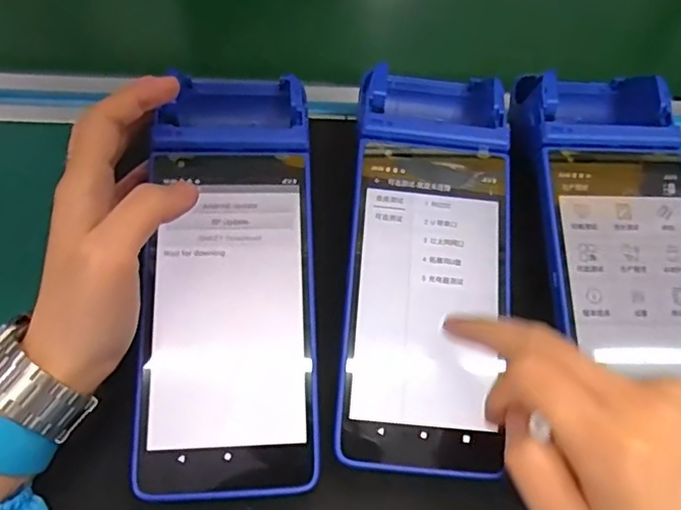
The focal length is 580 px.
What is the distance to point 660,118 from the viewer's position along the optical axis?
328 millimetres

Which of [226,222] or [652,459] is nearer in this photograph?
[652,459]

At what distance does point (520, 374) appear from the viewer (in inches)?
8.01

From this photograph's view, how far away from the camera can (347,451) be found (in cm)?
25.8

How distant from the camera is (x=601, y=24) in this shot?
3.157ft

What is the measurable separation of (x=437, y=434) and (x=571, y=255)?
0.114 metres

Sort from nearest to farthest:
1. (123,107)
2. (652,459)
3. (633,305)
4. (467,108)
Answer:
(652,459) < (123,107) < (633,305) < (467,108)

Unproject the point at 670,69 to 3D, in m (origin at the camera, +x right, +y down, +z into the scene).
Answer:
(0.526, -0.295, 0.927)

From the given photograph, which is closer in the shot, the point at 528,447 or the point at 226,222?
the point at 528,447

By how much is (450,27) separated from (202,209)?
89.4 cm

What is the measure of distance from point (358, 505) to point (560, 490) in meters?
0.104

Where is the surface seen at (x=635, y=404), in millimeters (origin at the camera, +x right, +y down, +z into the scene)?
(95, 48, 188)

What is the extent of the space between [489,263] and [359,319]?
72 millimetres

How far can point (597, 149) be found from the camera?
0.314 m

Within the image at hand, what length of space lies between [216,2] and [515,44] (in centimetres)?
52.6

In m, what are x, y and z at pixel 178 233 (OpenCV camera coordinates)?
(-0.077, -0.010, 0.277)

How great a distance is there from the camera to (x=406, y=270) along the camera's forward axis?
0.940ft

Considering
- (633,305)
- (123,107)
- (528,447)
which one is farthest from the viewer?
(633,305)

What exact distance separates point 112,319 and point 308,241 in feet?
0.325

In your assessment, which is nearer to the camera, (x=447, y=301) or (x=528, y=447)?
(x=528, y=447)

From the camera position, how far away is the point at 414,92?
0.359 metres

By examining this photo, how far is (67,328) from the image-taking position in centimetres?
22.8

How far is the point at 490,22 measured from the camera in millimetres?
1036
